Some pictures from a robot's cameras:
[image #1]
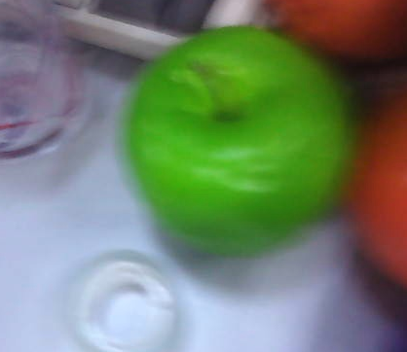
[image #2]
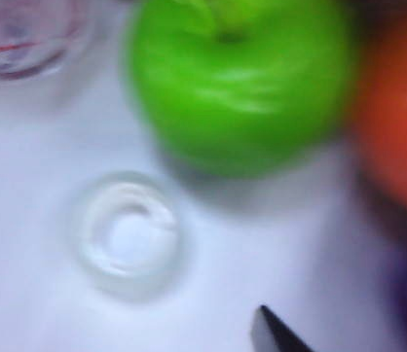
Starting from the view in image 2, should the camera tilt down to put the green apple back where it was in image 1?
no

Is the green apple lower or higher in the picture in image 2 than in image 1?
higher

